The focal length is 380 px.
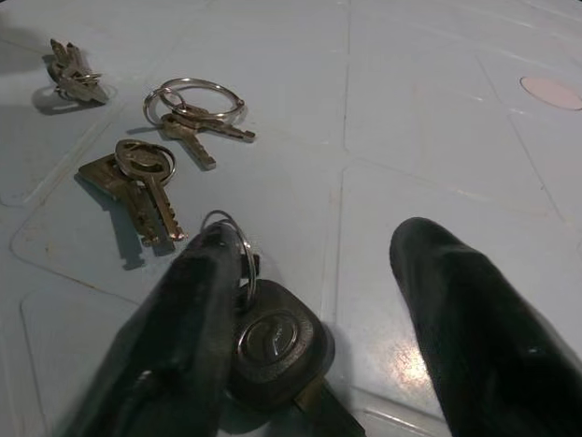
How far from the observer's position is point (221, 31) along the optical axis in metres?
0.26

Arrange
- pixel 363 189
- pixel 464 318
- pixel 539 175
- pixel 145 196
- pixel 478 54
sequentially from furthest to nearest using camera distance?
1. pixel 478 54
2. pixel 539 175
3. pixel 363 189
4. pixel 145 196
5. pixel 464 318

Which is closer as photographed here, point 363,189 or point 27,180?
point 27,180

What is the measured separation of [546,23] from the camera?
445mm

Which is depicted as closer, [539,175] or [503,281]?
[503,281]

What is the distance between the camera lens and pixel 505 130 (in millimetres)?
241

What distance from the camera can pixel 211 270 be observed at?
0.08 m

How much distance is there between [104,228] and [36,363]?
4.8 cm

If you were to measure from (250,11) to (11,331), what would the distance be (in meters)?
0.27

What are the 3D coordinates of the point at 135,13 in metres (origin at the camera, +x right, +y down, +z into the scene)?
(-0.102, -0.135, 0.248)

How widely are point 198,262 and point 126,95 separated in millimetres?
141

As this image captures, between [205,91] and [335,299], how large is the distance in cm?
13.3

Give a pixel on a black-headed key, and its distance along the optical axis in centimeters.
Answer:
(274, 354), 10.3 centimeters

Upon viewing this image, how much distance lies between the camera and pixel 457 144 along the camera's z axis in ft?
0.71

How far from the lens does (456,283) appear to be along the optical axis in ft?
0.24

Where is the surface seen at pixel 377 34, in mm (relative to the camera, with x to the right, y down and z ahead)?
(71, -151, 310)

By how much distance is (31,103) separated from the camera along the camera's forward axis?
17.0 cm

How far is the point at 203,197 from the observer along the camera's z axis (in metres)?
0.15
